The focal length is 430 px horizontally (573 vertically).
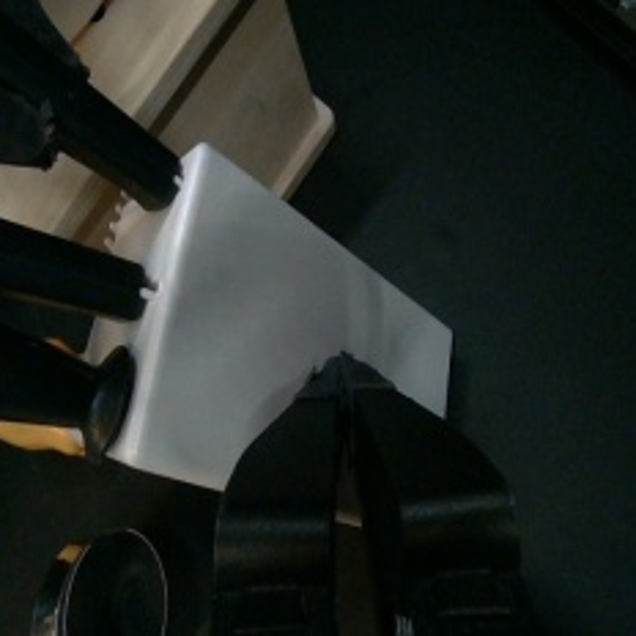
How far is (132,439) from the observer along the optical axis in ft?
0.33

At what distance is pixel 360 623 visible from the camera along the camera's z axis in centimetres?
17.8

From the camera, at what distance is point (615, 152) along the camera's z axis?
200 millimetres

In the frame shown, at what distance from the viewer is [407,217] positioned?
220 mm

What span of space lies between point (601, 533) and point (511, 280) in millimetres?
85

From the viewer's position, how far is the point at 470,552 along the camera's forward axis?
7.0cm

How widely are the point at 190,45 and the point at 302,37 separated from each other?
0.13m

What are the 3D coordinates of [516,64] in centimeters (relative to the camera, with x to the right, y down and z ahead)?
(10.5, -10.1, 22.7)

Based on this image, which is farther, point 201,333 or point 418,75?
point 418,75

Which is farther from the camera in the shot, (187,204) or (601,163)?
(601,163)

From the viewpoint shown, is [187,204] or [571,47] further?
[571,47]

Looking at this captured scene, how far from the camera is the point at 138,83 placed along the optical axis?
15.8 cm

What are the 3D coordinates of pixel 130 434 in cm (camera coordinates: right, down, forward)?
(-4.4, 2.0, 10.0)

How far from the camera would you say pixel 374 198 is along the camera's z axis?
0.23m

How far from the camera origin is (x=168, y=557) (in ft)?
0.66

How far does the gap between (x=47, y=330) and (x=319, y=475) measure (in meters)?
0.25

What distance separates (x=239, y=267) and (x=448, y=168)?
0.14 metres

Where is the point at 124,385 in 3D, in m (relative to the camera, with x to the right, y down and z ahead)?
(-0.046, 0.012, 0.103)

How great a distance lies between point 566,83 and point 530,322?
0.10m

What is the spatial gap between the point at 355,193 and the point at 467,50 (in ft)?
0.29

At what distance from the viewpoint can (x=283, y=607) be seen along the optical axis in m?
0.07
